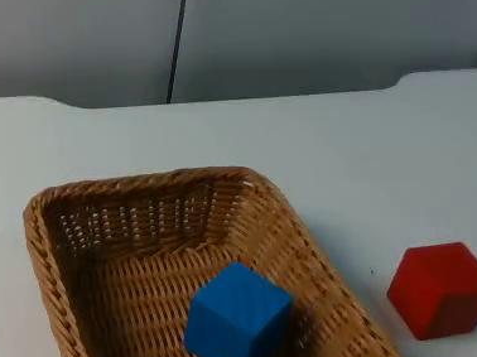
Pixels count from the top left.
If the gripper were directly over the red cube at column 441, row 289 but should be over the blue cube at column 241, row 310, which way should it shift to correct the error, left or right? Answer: left
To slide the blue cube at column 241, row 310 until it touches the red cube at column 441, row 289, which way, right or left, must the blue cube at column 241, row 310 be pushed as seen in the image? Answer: right
